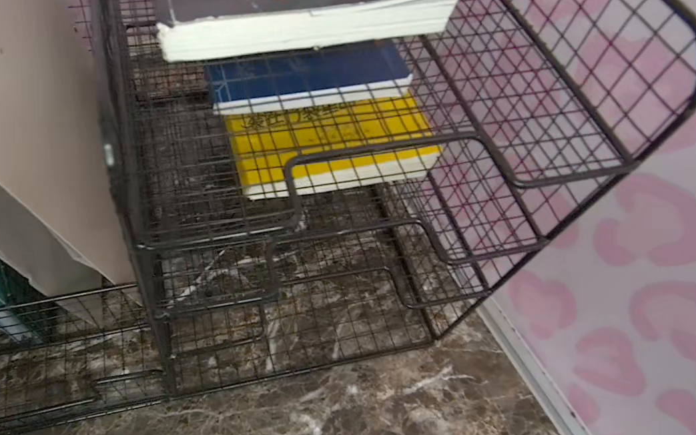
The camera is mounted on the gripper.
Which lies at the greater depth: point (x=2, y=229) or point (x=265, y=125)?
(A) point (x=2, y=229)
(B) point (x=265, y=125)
(B)
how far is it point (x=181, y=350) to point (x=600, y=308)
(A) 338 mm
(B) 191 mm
(A)
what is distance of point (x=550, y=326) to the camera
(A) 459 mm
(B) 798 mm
(A)
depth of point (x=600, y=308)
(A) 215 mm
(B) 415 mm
(B)
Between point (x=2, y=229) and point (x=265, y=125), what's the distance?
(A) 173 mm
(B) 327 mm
(A)
